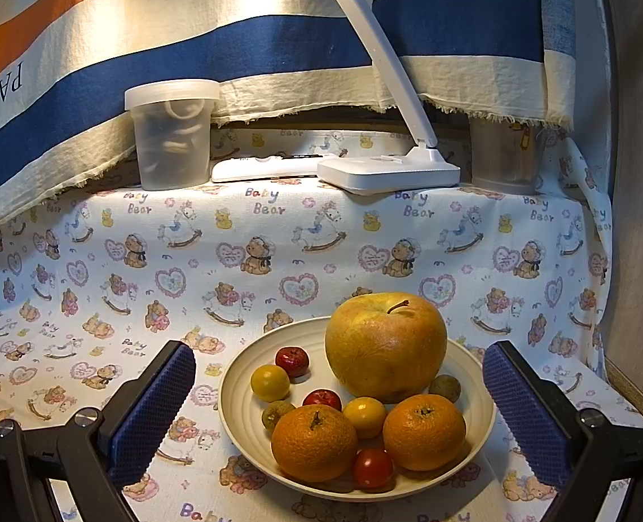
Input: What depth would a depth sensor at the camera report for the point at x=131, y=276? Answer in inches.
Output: Looks like 13 inches.
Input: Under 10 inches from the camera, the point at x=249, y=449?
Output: yep
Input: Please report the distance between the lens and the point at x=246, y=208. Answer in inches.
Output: About 12 inches.
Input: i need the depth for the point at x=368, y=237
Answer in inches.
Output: About 12 inches.
